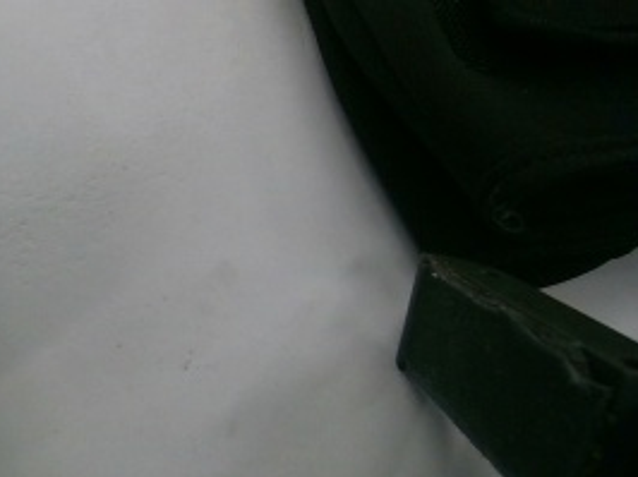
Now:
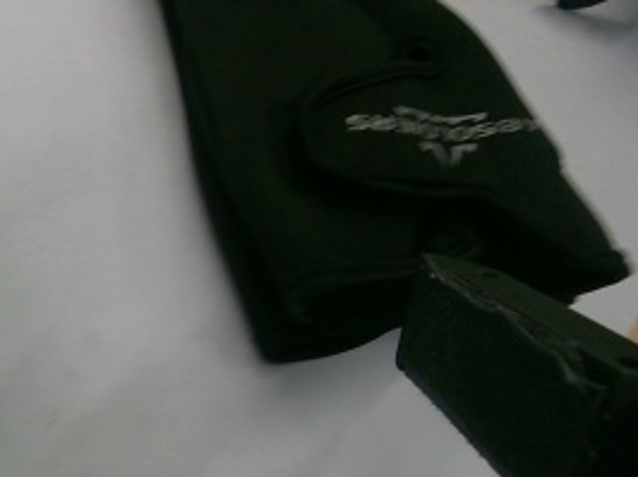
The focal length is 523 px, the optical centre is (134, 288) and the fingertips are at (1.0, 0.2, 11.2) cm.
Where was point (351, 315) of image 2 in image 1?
[574, 227]
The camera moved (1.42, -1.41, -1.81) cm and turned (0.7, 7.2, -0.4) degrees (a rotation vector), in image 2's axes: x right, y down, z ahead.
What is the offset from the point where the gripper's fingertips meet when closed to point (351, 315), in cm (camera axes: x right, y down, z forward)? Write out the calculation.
Same point in image 1: (574, 227)
Lens distortion: small
With the camera's turn undone = (574, 227) rotated by (-0.7, -7.2, 0.4) degrees = (472, 241)
Shift in x = 472 − 351 = 121 px
Pixels from centre = 472 − 134 = 338 px
Depth = (focal length × move right − pixels from centre × move ahead) / shift = (523 × 1.42 − 338 × (-1.81)) / 121 = (742.66 − (-611.78)) / 121 = 1354.44 / 121 = 11.2 cm
Right of the camera = (x − centre x) × depth / focal length = (351 − 134) × 11.2 / 523 = 4.6 cm
Down from the camera = (y − centre y) × depth / focal length = (315 − 288) × 11.2 / 523 = 0.6 cm
Offset = (right, down, depth) − fingertips = (4.6, 0.6, 11.2) − (1.0, 0.2, 11.2) = (3.6, 0.4, 0.0) cm
Would the fingertips close on that exact spot? maybe
